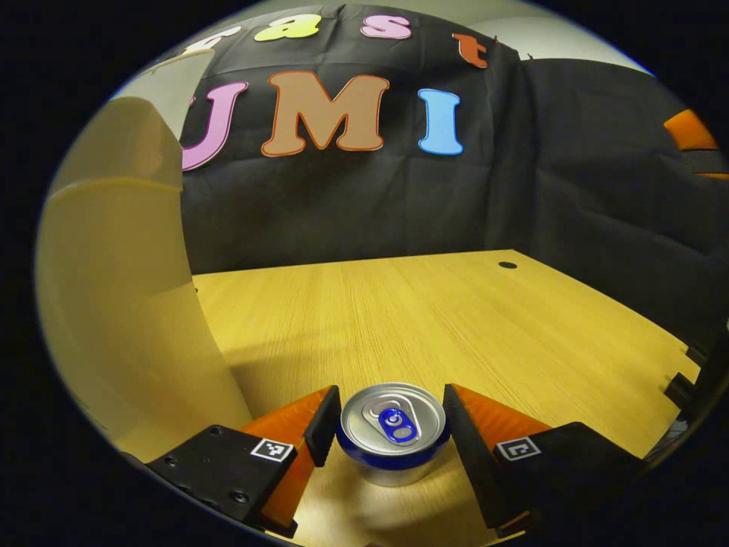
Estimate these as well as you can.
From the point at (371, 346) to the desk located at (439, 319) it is 13 centimeters.
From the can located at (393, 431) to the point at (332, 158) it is 64 centimeters.
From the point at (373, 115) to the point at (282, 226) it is 42 centimeters.
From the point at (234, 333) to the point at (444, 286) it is 41 centimeters.
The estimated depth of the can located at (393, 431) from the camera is 10 centimeters.
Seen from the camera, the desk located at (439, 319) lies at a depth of 36 centimeters.
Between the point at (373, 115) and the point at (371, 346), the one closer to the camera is the point at (371, 346).
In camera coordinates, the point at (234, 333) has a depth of 33 centimeters.
